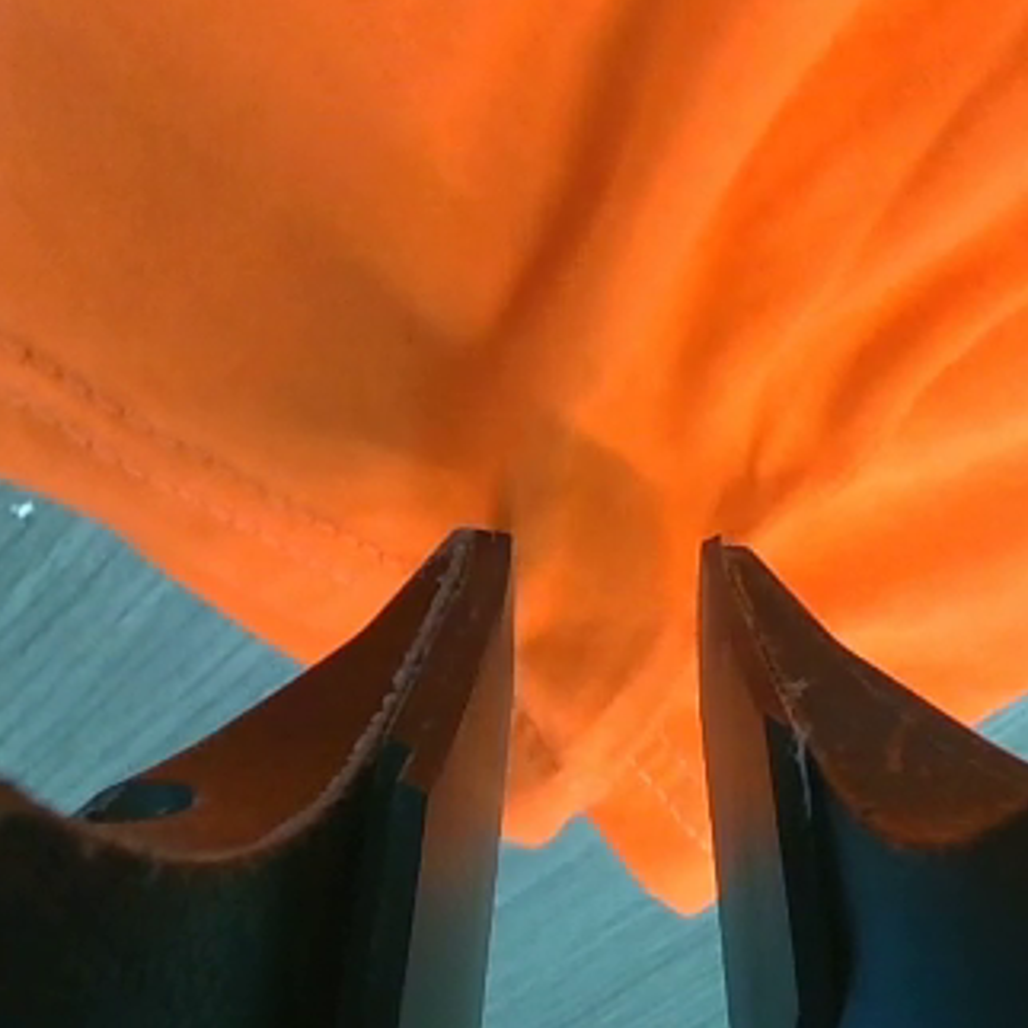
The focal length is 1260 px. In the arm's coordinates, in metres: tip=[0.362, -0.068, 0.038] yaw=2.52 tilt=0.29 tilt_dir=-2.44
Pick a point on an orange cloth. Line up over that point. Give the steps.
Orange cloth: pixel (956, 122)
Spot straight below the gripper: (594, 499)
Error right in the image ≈ 0.041 m
Error up in the image ≈ 0.048 m
Image right, in the arm's axes = (cos(yaw), sin(yaw)) = (cos(2.52), sin(2.52)) = (-0.813, 0.582)
Image up, in the arm's axes = (-sin(yaw), cos(yaw)) = (-0.582, -0.813)
Move = error right * image right + error up * image up = 0.041 * (-0.813, 0.582) + 0.048 * (-0.582, -0.813) = (-0.061, -0.015) m
Target = tip + move = (0.362, -0.068) + (-0.061, -0.015) = (0.301, -0.083) m
Distance to move = sqrt((-0.061)^2 + (-0.015)^2) = 0.063 m
Already lined up (within 0.02 m)? 0.063 >= 0.02, so no
